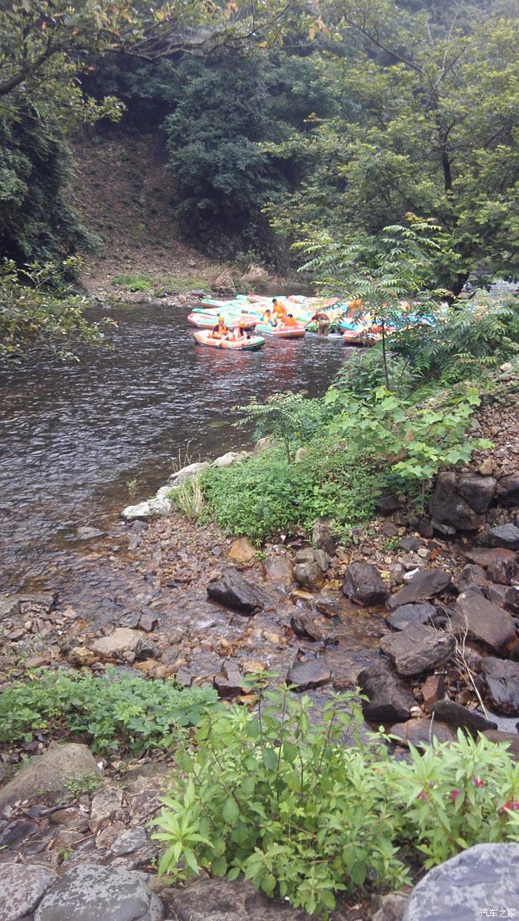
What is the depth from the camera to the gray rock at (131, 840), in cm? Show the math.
Opposite edges: (110, 852), (146, 831)
True span parallel to the image plane ≈ 17.4 cm
Span in pixels = √((146 − 110)² + (852 − 831)²) = 42 px
Focal length ≈ 560 px
Distance = focal length × true span / span in pixels = 560 × 17.4 / 42 = 232.0 cm
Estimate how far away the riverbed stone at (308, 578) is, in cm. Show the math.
Opposite edges: (293, 576), (324, 576)
True span parallel to the image plane ≈ 30.0 cm
Span in pixels = 324 − 293 = 31 px
Distance = focal length × true span / span in pixels = 560 × 30.0 / 31 = 541.9 cm
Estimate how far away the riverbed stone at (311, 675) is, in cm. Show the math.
Opposite edges: (285, 679), (331, 670)
True span parallel to the image plane ≈ 34.7 cm
Span in pixels = √((331 − 285)² + (679 − 670)²) = 47 px
Distance = focal length × true span / span in pixels = 560 × 34.7 / 47 = 413.4 cm
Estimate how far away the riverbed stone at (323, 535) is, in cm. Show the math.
Opposite edges: (327, 519), (327, 554)
True span parallel to the image plane ≈ 35.7 cm
Span in pixels = 554 − 519 = 35 px
Distance = focal length × true span / span in pixels = 560 × 35.7 / 35 = 571.2 cm
